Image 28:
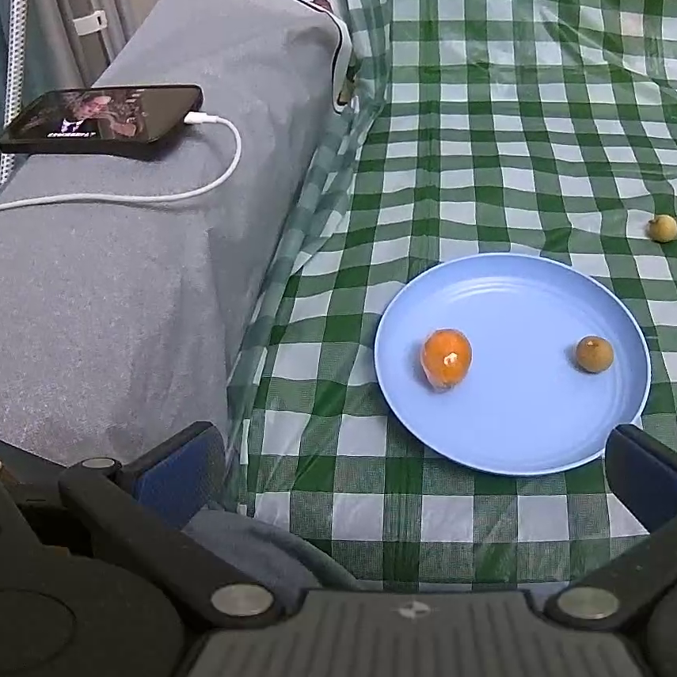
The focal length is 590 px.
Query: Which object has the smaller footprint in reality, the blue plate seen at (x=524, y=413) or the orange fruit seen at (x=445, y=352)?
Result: The orange fruit
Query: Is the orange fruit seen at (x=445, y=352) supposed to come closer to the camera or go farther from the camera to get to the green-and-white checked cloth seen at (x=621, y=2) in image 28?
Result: Farther
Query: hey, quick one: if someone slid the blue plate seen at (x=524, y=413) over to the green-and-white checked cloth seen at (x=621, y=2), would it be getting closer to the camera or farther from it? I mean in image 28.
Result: Farther
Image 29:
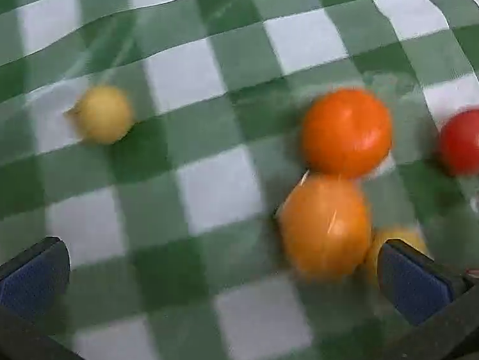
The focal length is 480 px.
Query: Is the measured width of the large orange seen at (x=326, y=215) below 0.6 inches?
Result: Nope
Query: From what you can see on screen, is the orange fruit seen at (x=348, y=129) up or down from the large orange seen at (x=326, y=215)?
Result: Up
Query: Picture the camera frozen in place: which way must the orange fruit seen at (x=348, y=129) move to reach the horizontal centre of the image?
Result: Left
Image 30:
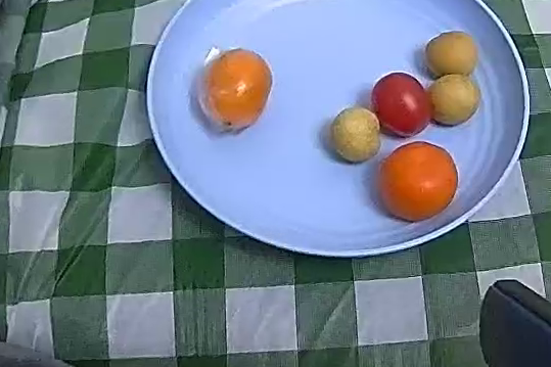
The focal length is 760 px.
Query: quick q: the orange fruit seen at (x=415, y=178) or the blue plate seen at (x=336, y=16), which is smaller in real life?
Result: The orange fruit
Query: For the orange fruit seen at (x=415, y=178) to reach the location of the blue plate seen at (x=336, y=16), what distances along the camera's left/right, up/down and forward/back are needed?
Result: Left by 1.0 inches, up by 3.3 inches, forward by 3.3 inches
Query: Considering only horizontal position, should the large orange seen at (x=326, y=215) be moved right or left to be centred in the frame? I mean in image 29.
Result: Left
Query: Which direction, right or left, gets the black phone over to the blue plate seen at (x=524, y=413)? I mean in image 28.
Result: Right
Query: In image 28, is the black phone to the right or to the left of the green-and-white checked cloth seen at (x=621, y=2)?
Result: Left
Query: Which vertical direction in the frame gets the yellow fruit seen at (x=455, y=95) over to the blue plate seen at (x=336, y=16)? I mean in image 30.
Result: Up
